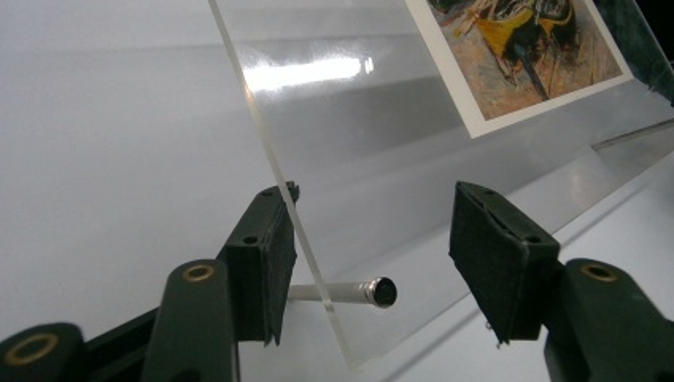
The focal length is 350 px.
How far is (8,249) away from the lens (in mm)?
127

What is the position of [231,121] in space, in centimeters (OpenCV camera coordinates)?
(-6.1, -4.0, 19.7)

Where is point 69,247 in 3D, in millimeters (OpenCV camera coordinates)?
(-104, 22, 133)

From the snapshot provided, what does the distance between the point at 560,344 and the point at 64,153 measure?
0.642ft

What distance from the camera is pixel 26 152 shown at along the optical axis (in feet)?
0.493

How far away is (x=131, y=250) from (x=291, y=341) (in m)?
0.075

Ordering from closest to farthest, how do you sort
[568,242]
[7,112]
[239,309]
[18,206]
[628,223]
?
[239,309] < [18,206] < [7,112] < [568,242] < [628,223]

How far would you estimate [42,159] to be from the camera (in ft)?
0.494

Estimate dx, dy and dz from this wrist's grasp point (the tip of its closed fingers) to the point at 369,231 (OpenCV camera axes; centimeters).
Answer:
(0.7, 1.3, 6.6)

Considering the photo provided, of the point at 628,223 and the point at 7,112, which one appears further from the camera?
the point at 628,223

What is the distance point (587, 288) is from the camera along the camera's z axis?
6.5 cm

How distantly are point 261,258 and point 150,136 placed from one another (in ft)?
0.456

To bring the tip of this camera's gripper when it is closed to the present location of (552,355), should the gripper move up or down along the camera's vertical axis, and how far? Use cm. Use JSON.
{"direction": "down", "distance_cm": 2.6}

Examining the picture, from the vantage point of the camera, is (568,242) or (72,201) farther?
(568,242)

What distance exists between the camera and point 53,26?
200 mm

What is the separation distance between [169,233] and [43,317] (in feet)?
0.160

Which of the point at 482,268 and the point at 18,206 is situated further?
the point at 18,206

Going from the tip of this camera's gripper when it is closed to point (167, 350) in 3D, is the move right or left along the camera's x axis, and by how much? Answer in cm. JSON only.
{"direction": "left", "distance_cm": 3.3}

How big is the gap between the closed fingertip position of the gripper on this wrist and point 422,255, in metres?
0.080

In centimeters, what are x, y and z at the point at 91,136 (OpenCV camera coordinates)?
(-11.9, -2.7, 16.5)

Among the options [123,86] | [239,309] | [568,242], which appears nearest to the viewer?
[239,309]

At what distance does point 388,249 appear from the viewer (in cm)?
17.7

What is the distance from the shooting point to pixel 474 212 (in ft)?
0.303

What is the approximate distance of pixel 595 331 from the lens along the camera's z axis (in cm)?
5.5

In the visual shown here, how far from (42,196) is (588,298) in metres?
0.186

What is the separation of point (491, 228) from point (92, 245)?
0.145 metres

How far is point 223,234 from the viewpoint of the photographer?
0.509 feet
